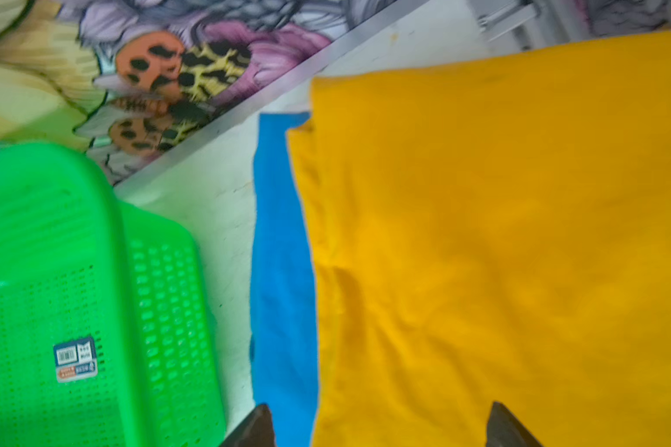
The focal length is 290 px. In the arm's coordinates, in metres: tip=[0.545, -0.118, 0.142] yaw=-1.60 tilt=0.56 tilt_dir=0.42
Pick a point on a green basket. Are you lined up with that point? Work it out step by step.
Green basket: pixel (81, 266)
Spot straight below the gripper: (404, 363)
Offset right in the picture ≈ -0.324 m
Offset up in the picture ≈ 0.045 m
Picture right, in the arm's axes = (cos(yaw), sin(yaw)) = (cos(-1.60), sin(-1.60)) = (-0.029, -1.000)
Picture up, in the arm's axes = (-sin(yaw), cos(yaw)) = (1.000, -0.029)
Move = offset right × picture right + offset up × picture up = -0.324 × (-0.029, -1.000) + 0.045 × (1.000, -0.029) = (0.054, 0.323) m
Target = tip + move = (0.545, -0.118) + (0.054, 0.323) = (0.599, 0.205) m
Length of the move = √(0.054² + 0.323²) = 0.327 m
Lined up (within 0.02 m)? 0.327 ≥ 0.02, so no
